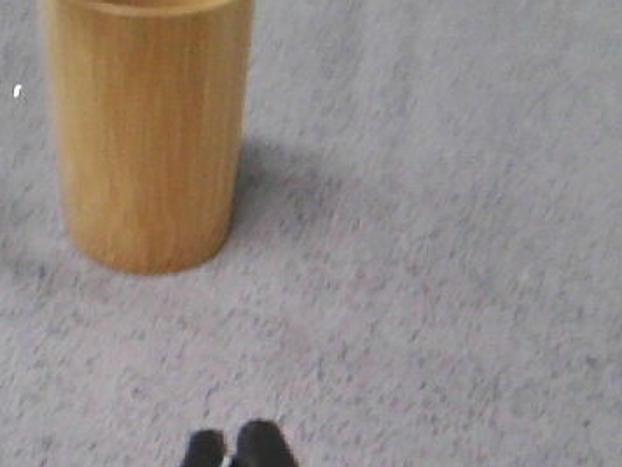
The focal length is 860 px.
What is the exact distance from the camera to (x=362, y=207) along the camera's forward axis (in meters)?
0.436

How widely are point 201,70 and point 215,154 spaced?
44 mm

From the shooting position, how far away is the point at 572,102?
533 mm

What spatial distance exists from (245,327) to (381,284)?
70mm

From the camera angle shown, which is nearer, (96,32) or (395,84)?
(96,32)

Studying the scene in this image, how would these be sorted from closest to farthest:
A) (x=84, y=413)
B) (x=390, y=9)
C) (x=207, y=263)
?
1. (x=84, y=413)
2. (x=207, y=263)
3. (x=390, y=9)

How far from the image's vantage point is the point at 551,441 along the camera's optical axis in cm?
34.5

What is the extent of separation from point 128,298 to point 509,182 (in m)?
0.215

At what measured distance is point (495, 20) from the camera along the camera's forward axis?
59.6 centimetres

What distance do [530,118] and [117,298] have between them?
0.896 ft

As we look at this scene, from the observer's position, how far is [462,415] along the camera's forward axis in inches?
13.71

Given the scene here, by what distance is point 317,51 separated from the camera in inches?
21.34

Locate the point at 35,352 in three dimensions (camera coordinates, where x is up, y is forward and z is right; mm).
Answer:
(-48, 340, -111)

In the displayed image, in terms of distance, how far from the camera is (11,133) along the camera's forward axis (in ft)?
1.449

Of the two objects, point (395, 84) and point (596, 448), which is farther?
point (395, 84)

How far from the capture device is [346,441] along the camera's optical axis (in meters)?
0.331

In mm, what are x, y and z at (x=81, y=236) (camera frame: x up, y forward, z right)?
(-1, 376, -102)

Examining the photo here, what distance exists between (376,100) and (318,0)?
11.7cm

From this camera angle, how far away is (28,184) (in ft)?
1.359

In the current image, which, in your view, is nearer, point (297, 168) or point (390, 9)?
point (297, 168)

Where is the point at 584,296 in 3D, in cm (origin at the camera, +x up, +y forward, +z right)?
(-2.9, 40.9, 12.4)

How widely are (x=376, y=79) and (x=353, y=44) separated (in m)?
0.039

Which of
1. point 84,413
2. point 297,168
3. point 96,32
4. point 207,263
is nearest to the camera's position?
point 96,32
